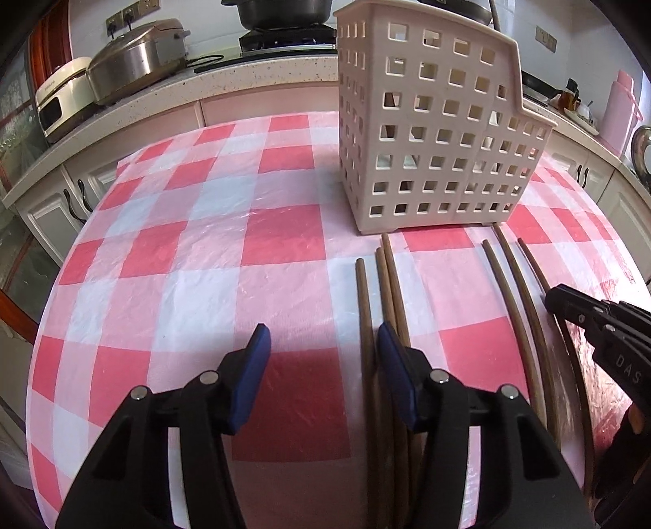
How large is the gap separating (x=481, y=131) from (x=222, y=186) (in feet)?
0.719

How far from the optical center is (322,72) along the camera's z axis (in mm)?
279

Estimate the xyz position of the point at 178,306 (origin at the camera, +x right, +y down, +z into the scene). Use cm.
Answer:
(-9.4, 2.5, 14.0)

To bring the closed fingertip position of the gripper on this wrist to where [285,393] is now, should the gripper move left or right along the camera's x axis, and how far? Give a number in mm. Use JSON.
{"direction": "left", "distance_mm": 19}

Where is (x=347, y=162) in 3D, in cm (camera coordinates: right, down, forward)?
(1.7, -7.7, 17.2)

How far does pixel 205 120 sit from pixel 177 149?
0.261 feet

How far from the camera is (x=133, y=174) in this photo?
0.267 metres

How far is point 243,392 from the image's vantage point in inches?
2.85

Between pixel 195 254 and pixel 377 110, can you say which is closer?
pixel 377 110

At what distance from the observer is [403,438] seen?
0.094 m

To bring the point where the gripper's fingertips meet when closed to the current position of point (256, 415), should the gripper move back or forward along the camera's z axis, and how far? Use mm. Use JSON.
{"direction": "back", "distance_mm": 27}

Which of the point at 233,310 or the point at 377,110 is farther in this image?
the point at 233,310

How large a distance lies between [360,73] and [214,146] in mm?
256

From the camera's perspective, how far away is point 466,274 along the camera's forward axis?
0.499ft

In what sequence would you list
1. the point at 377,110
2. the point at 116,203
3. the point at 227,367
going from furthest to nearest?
the point at 116,203 > the point at 377,110 > the point at 227,367

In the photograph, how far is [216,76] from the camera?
259 millimetres

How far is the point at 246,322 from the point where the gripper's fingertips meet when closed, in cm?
4.4

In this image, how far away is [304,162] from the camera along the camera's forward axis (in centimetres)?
24.0

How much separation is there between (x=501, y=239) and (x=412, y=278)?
0.320 ft

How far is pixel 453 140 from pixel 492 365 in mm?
130

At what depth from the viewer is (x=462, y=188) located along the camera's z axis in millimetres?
145

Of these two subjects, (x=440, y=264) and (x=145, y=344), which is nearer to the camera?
(x=145, y=344)

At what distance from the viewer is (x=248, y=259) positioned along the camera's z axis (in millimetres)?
163

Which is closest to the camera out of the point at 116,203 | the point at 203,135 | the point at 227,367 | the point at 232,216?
the point at 227,367

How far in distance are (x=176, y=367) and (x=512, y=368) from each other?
0.641 ft

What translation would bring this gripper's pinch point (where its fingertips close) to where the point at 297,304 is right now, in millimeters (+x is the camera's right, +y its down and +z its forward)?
(-15, -14, 12)

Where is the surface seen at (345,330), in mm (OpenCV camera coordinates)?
(11, 33, 132)
